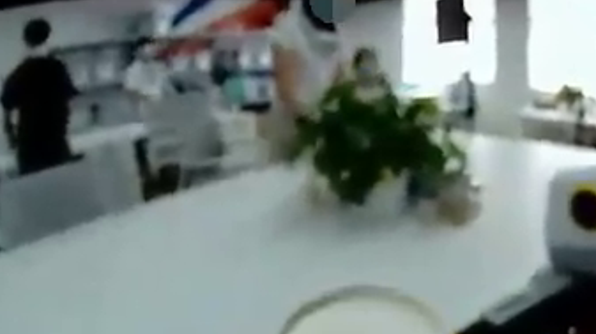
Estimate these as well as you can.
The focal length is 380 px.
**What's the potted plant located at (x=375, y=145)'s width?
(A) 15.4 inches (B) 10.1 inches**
(B)

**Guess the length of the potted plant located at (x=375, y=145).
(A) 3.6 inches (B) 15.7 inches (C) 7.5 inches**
(B)

